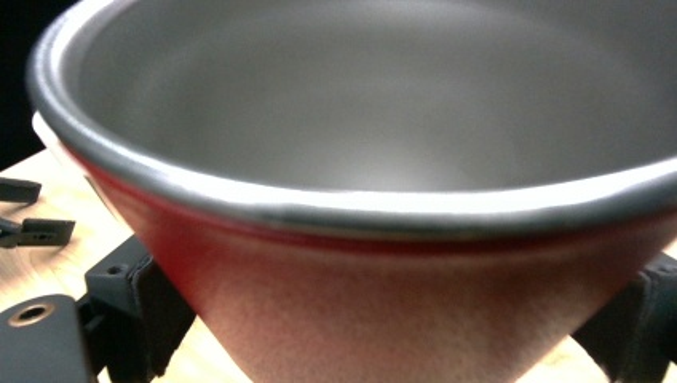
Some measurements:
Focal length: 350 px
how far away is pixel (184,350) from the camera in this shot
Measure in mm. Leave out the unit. 234
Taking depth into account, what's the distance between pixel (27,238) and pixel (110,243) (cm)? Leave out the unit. 5.8
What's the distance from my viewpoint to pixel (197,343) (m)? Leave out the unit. 0.237
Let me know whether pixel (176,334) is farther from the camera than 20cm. no
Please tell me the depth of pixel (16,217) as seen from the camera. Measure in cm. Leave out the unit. 35.0
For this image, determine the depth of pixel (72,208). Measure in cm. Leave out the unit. 35.5
